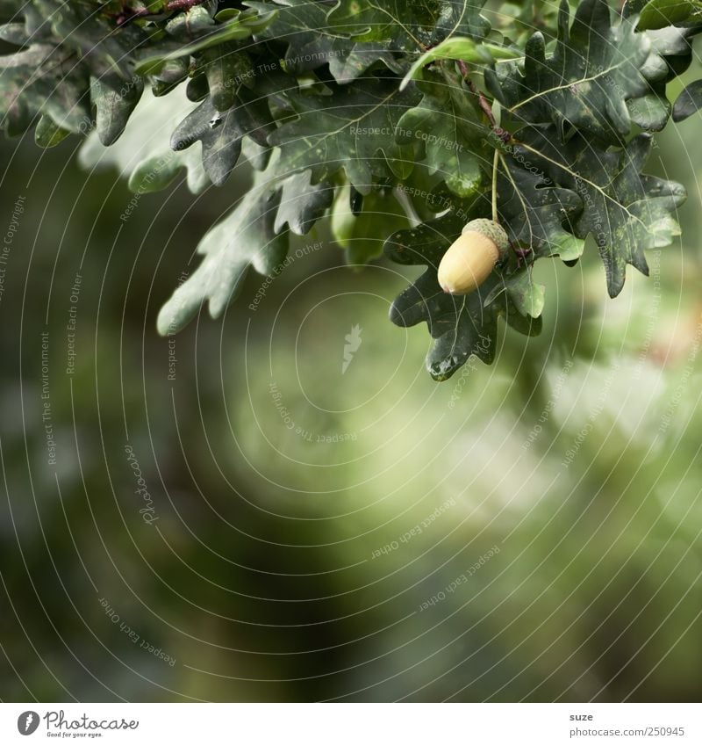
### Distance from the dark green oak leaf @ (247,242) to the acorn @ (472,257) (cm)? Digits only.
8.8

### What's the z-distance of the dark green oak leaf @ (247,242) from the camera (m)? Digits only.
0.400

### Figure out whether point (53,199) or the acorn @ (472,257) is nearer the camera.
acorn @ (472,257)

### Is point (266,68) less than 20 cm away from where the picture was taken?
nope

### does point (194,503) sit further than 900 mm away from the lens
nope

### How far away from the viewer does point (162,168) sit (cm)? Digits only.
40.9

